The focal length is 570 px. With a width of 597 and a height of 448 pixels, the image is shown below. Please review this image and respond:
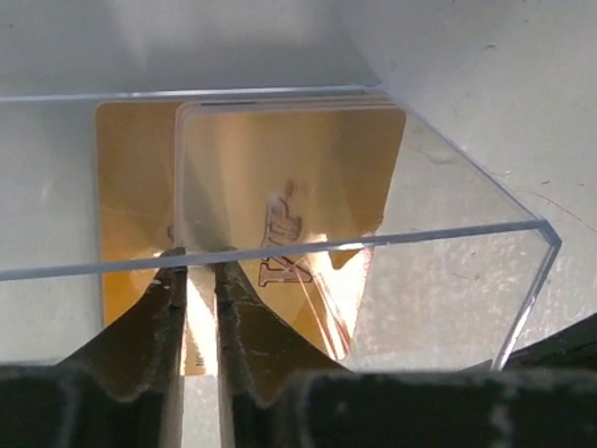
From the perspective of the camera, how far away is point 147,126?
0.130 meters

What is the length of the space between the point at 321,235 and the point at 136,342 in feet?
0.237

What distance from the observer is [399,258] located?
0.603ft

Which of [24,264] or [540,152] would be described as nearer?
[24,264]

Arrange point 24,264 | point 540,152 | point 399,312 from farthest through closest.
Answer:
point 399,312 > point 540,152 > point 24,264

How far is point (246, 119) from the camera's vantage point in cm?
13.1

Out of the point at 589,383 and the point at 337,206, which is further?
the point at 337,206

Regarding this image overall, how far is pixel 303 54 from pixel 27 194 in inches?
2.98

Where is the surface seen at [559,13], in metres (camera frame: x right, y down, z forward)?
(0.063, -0.052, 0.148)

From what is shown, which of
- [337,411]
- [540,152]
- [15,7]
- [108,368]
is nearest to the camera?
[337,411]

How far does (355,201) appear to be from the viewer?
148 mm

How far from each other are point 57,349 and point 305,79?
10.7 centimetres

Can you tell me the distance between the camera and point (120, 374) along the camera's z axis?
73 mm

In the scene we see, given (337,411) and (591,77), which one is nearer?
(337,411)

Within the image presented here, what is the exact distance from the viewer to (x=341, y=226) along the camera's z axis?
151 millimetres

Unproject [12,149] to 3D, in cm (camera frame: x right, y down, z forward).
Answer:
(-6.8, -1.7, 12.5)

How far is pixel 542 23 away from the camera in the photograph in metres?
0.149

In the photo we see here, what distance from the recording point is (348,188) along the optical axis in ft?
0.479

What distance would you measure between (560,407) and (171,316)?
0.074 meters

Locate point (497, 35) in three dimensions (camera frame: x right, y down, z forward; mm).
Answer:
(48, -47, 147)

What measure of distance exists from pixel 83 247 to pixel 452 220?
0.356ft

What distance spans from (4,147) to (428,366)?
0.548 feet

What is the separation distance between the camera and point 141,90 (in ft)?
0.416
